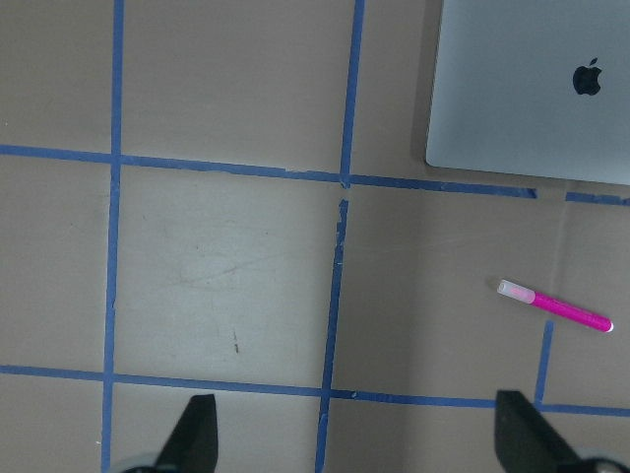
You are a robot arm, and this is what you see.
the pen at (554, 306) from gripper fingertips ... 41 cm
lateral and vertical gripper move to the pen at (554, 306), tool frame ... right by 24 cm, then down by 5 cm
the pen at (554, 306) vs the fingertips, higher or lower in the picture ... higher
